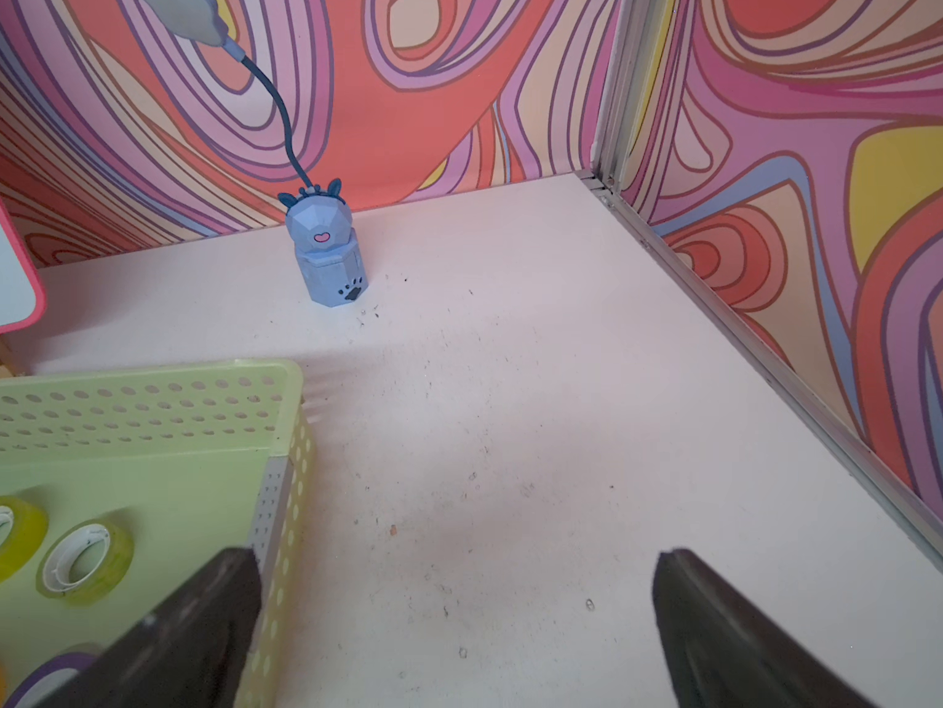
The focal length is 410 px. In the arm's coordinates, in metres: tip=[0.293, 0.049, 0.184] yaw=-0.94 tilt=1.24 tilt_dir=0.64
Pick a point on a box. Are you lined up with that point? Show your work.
Box: at (103, 404)
Going straight down, the gripper lands at: (474, 688)
Gap right in the picture ≈ -0.247 m
Gap up in the picture ≈ 0.128 m
Picture right, in the arm's axes = (cos(yaw), sin(yaw)) = (cos(-0.94), sin(-0.94)) = (0.590, -0.808)
Picture up, in the arm's axes = (-sin(yaw), cos(yaw)) = (0.808, 0.590)
Move = gap right × picture right + gap up × picture up = -0.247 × (0.590, -0.808) + 0.128 × (0.808, 0.590) = (-0.042, 0.275) m
Goal = tip + move = (0.293, 0.049) + (-0.042, 0.275) = (0.251, 0.324) m
Distance to move = √((-0.042)² + 0.275²) = 0.278 m
Lined up (within 0.02 m)? 0.278 ≥ 0.02, so no
